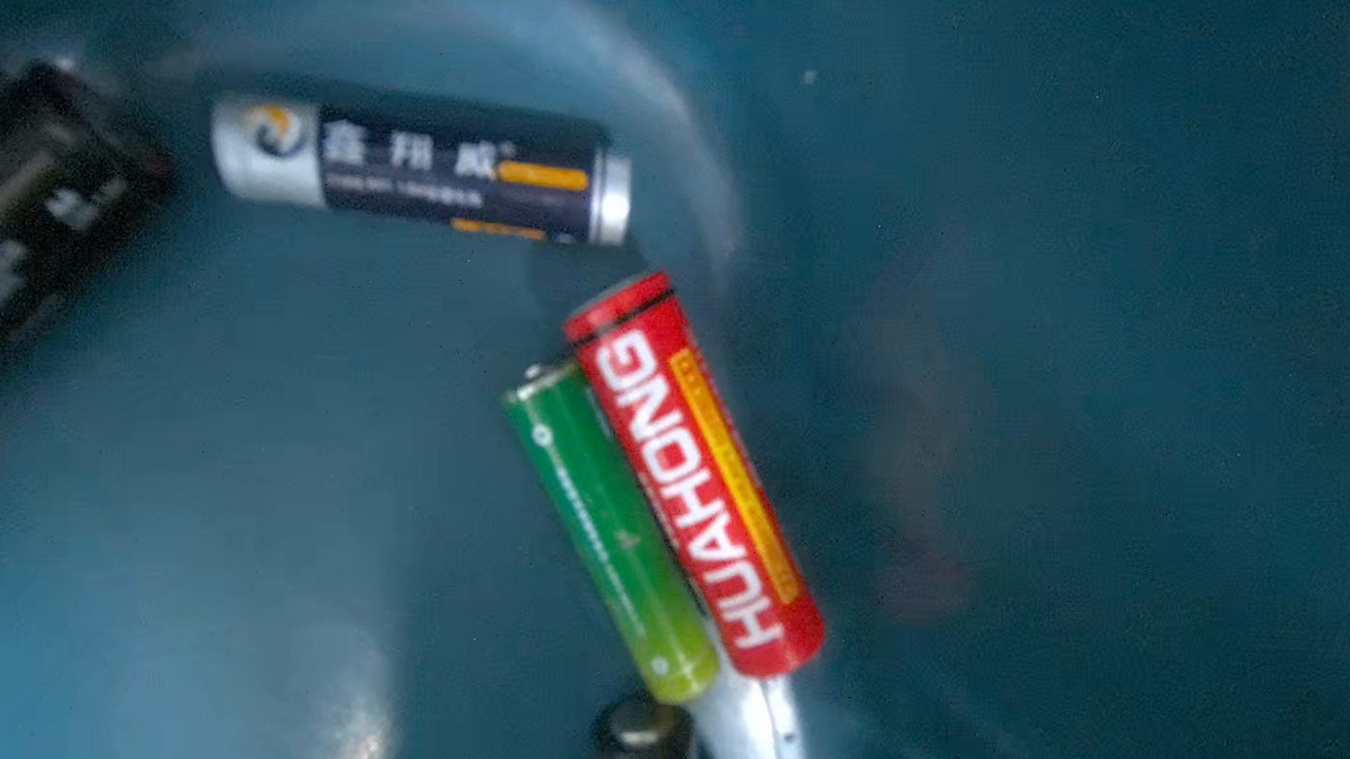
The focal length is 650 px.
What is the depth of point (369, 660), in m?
0.084
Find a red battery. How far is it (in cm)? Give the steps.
Location: (640, 354)
Edge pixels: (610, 290), (783, 674)
Size in pixels = √((783 - 610)² + (674 - 290)²) = 421 px
Real size ≈ 4.7 cm
Distance from the camera = focal length · real size / size in pixels = 650 · 4.7 / 421 = 7.3 cm
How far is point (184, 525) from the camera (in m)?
0.078
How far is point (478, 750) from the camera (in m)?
0.088
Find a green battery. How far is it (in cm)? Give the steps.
Location: (582, 468)
Edge pixels: (531, 368), (697, 694)
Size in pixels = √((697 - 531)² + (694 - 368)²) = 366 px
Real size ≈ 4.3 cm
Distance from the camera = focal length · real size / size in pixels = 650 · 4.3 / 366 = 7.6 cm
